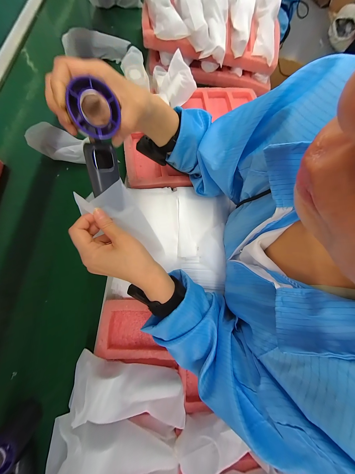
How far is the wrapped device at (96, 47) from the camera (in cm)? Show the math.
Endpoints: (61, 39), (127, 50)
Physical size ~ 21.7 cm
Apparent size = sqrt((127 - 61)**2 + (50 - 39)**2) = 67 px
Focal length ~ 150 px
Depth = focal length * physical size / apparent size = 150 * 21.7 / 67 = 48.6 cm
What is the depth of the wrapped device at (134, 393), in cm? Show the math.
Endpoints: (70, 398), (183, 397)
Physical size ~ 18.6 cm
Apparent size = sqrt((183 - 70)**2 + (398 - 397)**2) = 113 px
Depth = focal length * physical size / apparent size = 150 * 18.6 / 113 = 24.7 cm
